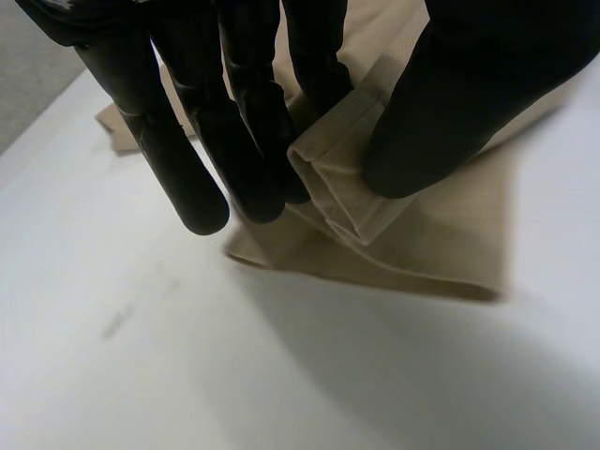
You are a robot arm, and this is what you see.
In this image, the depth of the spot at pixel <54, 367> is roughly 9.8 in.
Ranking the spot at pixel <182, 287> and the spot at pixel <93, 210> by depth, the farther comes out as the spot at pixel <93, 210>.
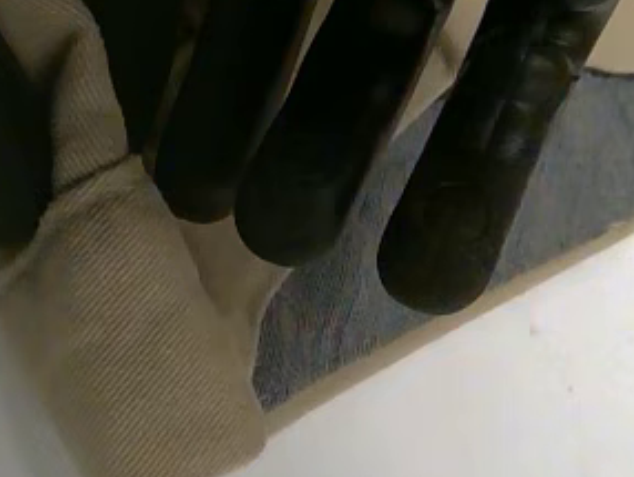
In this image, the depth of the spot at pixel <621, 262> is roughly 8.7 in.
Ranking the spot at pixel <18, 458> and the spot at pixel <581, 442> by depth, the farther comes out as the spot at pixel <581, 442>.
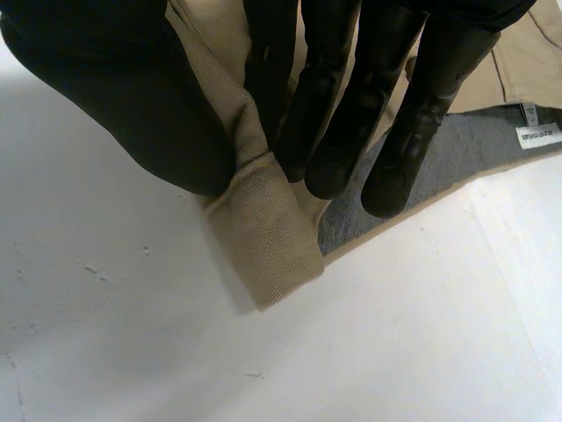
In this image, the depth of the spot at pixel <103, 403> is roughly 4.0 in.
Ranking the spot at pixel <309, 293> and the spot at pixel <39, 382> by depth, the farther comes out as the spot at pixel <309, 293>.
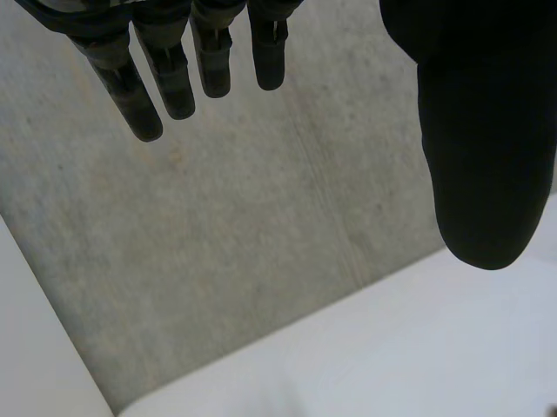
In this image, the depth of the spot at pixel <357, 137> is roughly 27.9 in.
